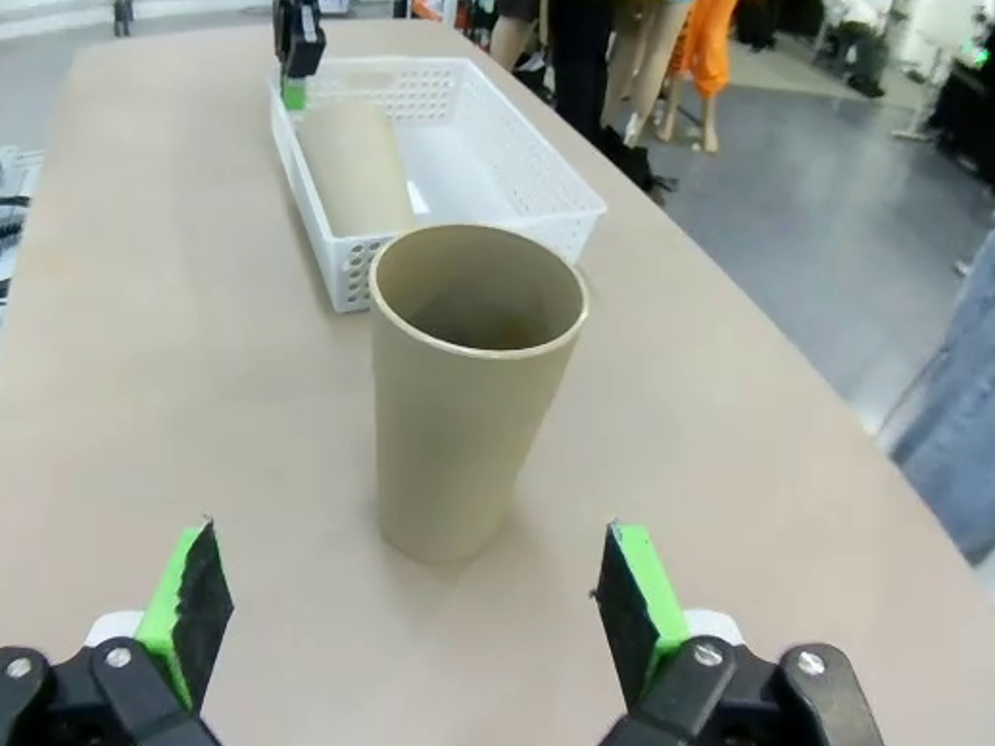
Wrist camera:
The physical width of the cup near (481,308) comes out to 73 millimeters.
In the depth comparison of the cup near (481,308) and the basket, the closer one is the cup.
